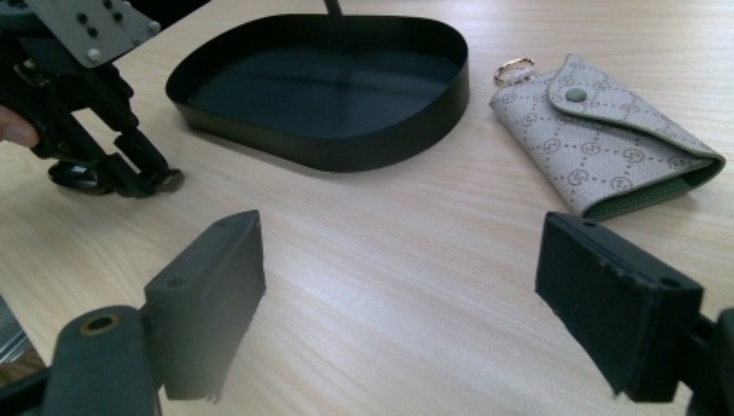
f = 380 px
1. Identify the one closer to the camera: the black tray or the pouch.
The pouch
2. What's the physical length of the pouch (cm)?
~10.4 centimetres
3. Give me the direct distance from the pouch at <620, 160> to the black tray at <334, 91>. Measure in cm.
~21.9 centimetres
